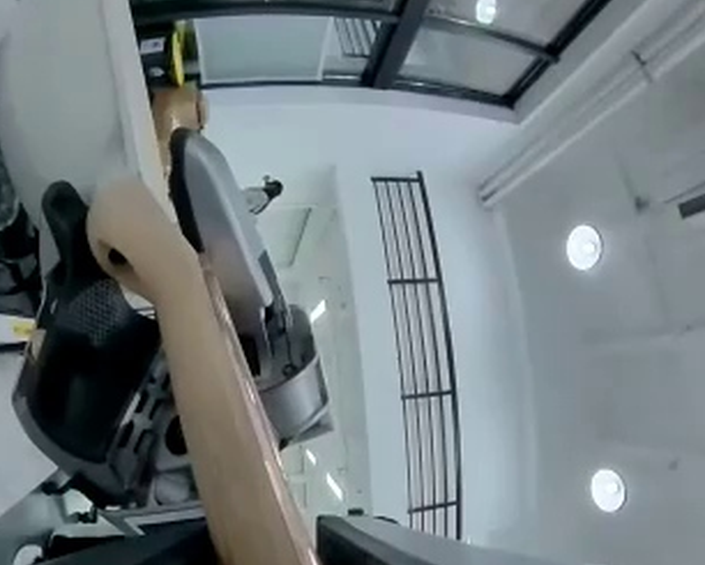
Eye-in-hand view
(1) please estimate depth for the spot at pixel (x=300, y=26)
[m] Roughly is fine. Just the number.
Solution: 2.75
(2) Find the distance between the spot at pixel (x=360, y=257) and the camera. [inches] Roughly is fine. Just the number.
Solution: 173
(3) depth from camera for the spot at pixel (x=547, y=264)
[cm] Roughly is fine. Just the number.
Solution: 467
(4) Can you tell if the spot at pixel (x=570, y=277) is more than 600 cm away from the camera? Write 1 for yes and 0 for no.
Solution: 0
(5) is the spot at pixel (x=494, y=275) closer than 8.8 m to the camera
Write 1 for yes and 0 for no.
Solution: 1
